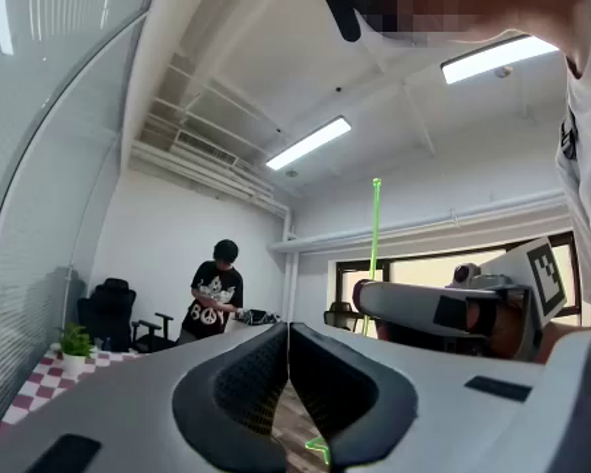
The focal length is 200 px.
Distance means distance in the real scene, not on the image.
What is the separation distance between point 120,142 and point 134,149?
2.758 ft

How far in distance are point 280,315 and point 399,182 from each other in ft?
10.426

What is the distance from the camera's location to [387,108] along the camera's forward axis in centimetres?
211.8

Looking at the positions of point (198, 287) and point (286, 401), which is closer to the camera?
point (198, 287)

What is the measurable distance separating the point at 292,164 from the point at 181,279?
8.731 feet

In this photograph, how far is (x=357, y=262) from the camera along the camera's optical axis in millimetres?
3392

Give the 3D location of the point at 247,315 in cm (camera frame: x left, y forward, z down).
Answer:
(71.8, 290.2, 121.0)

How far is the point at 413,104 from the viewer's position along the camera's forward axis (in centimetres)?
177.1

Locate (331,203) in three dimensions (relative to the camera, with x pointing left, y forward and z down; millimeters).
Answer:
(-659, 3603, -594)

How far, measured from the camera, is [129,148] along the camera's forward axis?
1924 mm

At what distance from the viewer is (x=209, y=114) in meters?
2.474

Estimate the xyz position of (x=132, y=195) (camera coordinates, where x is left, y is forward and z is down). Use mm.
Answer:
(2361, 2362, -561)

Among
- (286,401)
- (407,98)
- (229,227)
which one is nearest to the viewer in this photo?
(407,98)

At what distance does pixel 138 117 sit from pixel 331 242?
10.037ft

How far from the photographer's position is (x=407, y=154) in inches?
109.81

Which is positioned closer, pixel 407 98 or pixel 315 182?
pixel 407 98

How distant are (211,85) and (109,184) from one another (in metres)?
1.705

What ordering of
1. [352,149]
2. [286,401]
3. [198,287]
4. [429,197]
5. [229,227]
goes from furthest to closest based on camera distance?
[229,227]
[352,149]
[429,197]
[286,401]
[198,287]

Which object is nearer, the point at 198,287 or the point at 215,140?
the point at 198,287

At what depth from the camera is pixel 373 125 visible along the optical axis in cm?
241.5

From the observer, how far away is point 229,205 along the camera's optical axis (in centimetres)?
353.9

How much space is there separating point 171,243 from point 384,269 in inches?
130.69

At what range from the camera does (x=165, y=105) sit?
219.8cm
